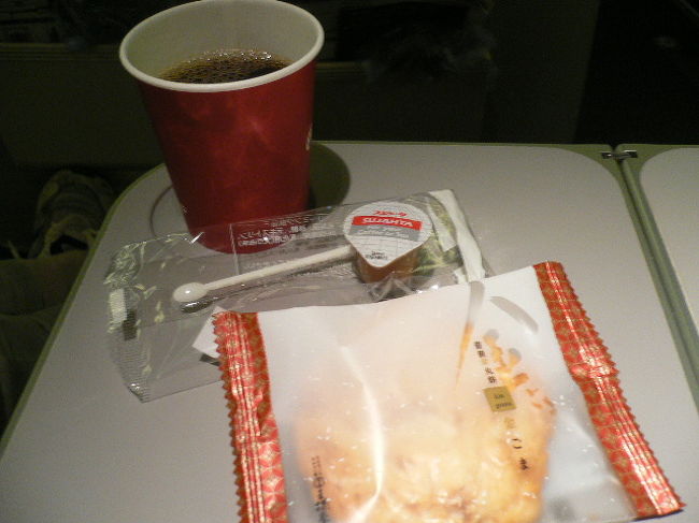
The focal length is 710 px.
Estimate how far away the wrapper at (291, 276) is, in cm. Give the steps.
Edges: (108, 331), (468, 223)
Real size ≈ 15.5 cm
Size in pixels = sqrt((468 - 108)^2 + (331 - 223)^2) = 376 px
Distance = focal length * real size / size in pixels = 710 * 15.5 / 376 = 29.3 cm
